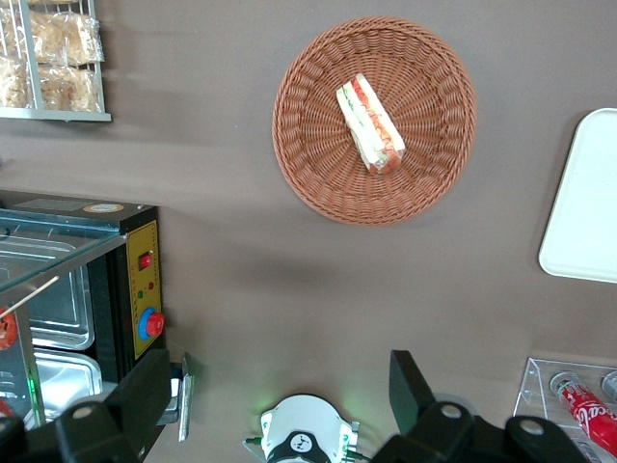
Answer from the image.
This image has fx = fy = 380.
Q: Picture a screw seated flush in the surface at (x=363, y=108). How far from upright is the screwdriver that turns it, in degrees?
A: roughly 42 deg
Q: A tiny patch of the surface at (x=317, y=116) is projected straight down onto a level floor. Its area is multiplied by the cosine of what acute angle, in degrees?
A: roughly 1 deg
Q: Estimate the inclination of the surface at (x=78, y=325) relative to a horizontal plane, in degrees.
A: roughly 7 deg
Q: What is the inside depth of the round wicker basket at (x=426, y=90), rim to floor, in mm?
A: roughly 48 millimetres
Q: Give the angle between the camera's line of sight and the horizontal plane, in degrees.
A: roughly 73 deg
